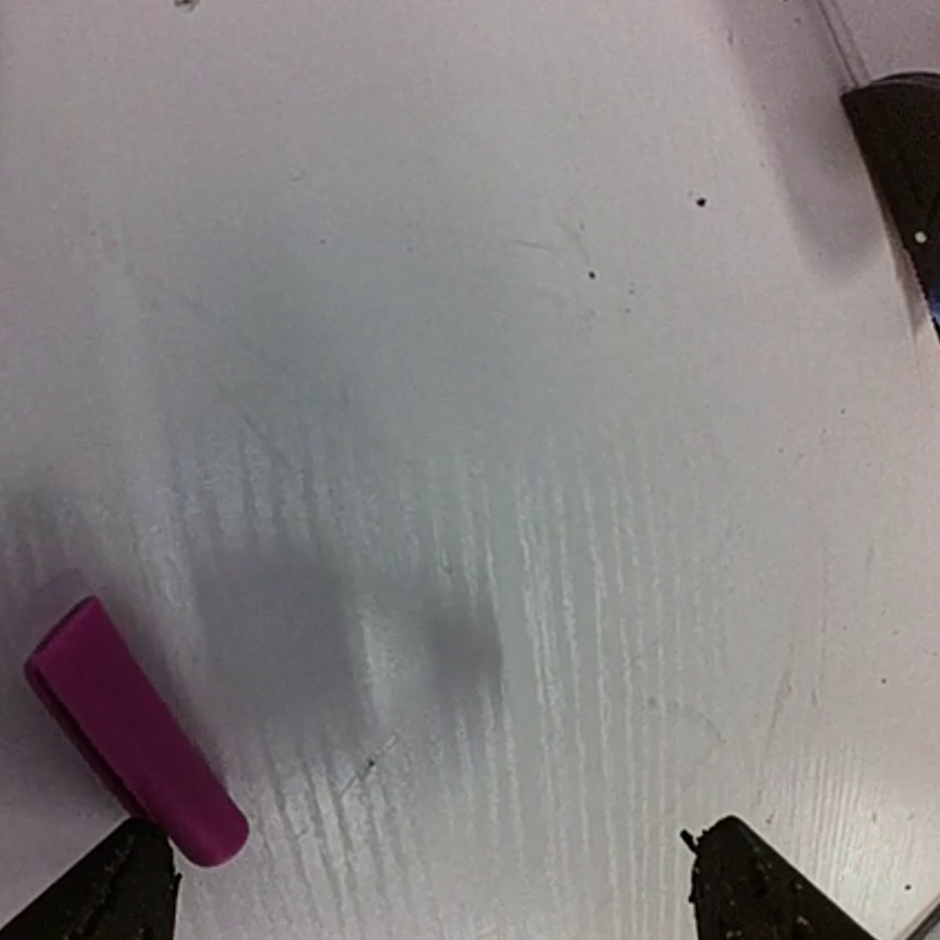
Required end-effector translation to the small pink block at pixel <83, 672>? A rough figure will do.
Left: 5 cm; up: 3 cm; forward: 1 cm.
